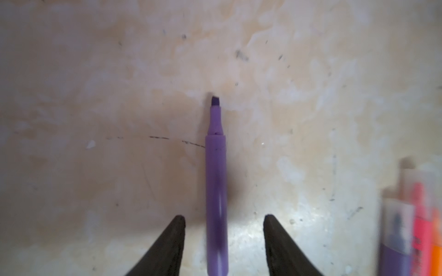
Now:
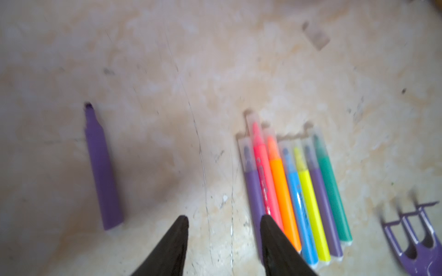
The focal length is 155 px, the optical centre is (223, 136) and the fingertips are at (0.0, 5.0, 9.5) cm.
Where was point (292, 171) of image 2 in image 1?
out of view
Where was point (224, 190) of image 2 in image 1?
[349, 259]
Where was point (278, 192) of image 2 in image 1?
out of view
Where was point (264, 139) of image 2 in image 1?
[430, 213]
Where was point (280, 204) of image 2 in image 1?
out of view
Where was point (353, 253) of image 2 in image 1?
out of view
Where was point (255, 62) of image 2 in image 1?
[433, 92]
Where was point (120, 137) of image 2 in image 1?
[239, 154]
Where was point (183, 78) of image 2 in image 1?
[334, 90]
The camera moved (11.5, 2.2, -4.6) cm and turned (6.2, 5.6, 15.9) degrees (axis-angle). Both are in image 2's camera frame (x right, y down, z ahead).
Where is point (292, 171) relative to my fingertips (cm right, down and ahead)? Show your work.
Match in image 1: out of view, so can't triangulate
Depth ≈ 17.8 cm
Right of the camera ≈ 7.9 cm
Down from the camera ≈ 3.8 cm
From the fingertips = (right, down, depth) - fingertips = (7.9, 3.8, 17.8) - (0.0, 5.0, 9.5) = (7.9, -1.2, 8.3) cm
Would closing now pinch that exact spot? no
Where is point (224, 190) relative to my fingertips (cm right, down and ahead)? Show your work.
Match in image 1: (349, 259)
Lens distortion: small
With the camera's turn undone = (349, 259) rotated by (-6.2, -5.6, -15.9) degrees = (364, 238)
Shift in x = 364 - 224 = 140 px
Pixels from centre = 364 - 223 = 141 px
Depth = (focal length × move right - pixels from centre × move ahead) / shift = (155 × 11.5 - 141 × (-4.6)) / 140 = (1782.5 - (-648.6)) / 140 = 2431.1 / 140 = 17.4 cm
Right of the camera ≈ 0.2 cm
Down from the camera ≈ 5.7 cm
From the fingertips = (right, down, depth) - fingertips = (0.2, 5.7, 17.4) - (0.0, 5.0, 9.5) = (0.2, 0.7, 7.9) cm
Would closing now pinch that exact spot? no
